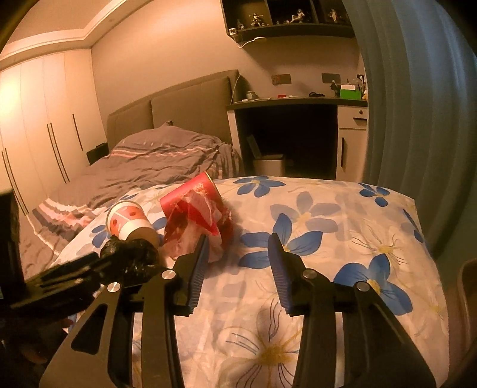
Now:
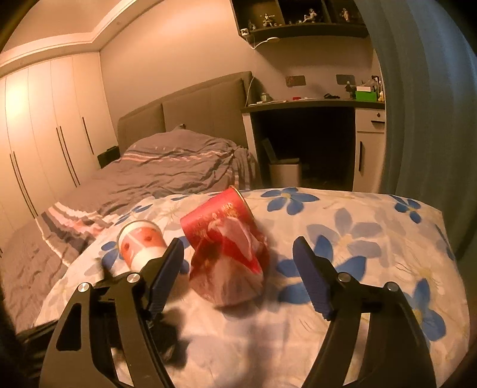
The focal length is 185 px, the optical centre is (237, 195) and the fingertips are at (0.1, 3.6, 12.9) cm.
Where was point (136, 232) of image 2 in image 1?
[122, 210]
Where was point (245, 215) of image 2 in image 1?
[213, 194]
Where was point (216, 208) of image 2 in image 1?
[189, 188]
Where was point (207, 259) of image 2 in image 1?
[178, 227]
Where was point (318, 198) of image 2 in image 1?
[285, 184]
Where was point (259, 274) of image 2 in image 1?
[217, 236]
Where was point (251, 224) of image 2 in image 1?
[218, 202]
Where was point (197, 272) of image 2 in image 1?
[170, 237]
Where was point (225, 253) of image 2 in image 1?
[190, 219]
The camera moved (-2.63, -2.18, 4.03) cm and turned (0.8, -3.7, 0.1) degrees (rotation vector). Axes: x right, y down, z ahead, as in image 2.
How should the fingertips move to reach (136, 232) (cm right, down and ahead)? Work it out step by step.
Match in image 1: (122, 210)
Lens distortion: too large to triangulate
Depth: about 20.2 cm
Right of the camera: about -12.6 cm
Down from the camera: about 4.6 cm
From the fingertips = (right, down, depth) - fingertips = (-12.6, 4.6, 20.2) - (0.1, 3.6, 12.9) = (-12.7, 1.0, 7.3) cm
Between the fingers? no
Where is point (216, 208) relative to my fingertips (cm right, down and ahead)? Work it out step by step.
Match in image 1: (189, 188)
Lens distortion: small
Corrected for the turn = (189, 188) rotated by (-0.8, 3.7, -0.1) degrees = (202, 191)
Shift in y = 191 - 208 = -17 px
Pixels from centre = 191 - 195 = -4 px
Depth = (focal length * move down - pixels from centre * move ahead) / shift = (185 * (-2.18) - (-4) * 4.03) / (-17) = (-403.3 - (-16.12)) / (-17) = -387.18 / (-17) = 22.8 cm
Right of the camera = (x - centre x) * depth / focal length = (216 - 237) * 22.8 / 185 = -2.6 cm
Down from the camera = (y - centre y) * depth / focal length = (208 - 195) * 22.8 / 185 = 1.6 cm
From the fingertips = (right, down, depth) - fingertips = (-2.6, 1.6, 22.8) - (0.1, 3.6, 12.9) = (-2.7, -2.0, 9.9) cm
Between the fingers? no
